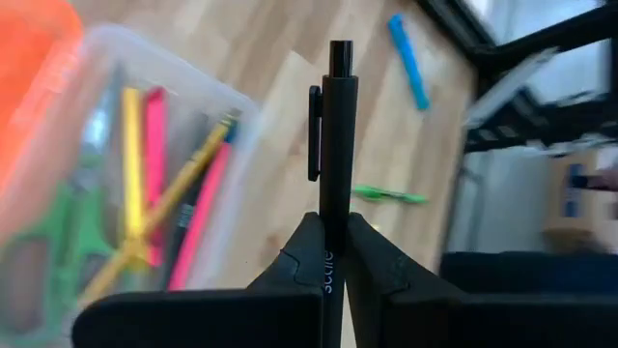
Which sits closer to the camera, pixel (402, 88) or the black pen at (337, 145), in this frame? -> black pen at (337, 145)
How much more remote from the camera is pixel (295, 14) than pixel (194, 105)? (in mm) Digits only. -> 70
depth from camera for pixel (345, 76)
(in mm) Digits only. -> 86
Work out how far pixel (295, 14) is from the black pen at (337, 145). (in mm) Digits only. -> 300
How far is pixel (402, 88) located from pixel (345, 76)? (in mm) Digits only. -> 374
farther from camera: pixel (52, 283) or pixel (184, 161)? -> pixel (184, 161)
